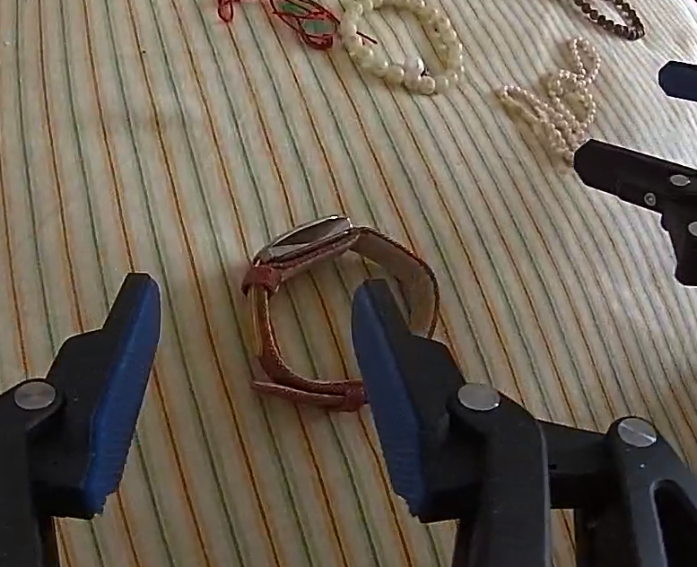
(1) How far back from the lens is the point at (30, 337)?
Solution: Roughly 14.4 cm from the viewpoint.
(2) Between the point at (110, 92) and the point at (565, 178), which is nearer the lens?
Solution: It looks like the point at (110, 92) is nearer.
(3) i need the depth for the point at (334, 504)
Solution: Around 15.8 cm.
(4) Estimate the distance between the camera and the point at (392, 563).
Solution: About 15.7 cm.
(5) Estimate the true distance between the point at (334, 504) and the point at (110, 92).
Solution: Roughly 15.7 cm in a straight line.
